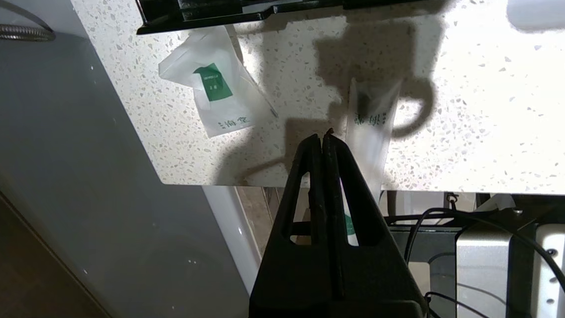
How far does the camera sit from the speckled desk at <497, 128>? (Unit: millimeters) It's about 226 mm away.
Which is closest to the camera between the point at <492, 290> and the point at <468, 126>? Looks like the point at <468, 126>.
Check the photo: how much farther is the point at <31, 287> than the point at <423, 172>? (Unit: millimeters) Just about 893 mm.
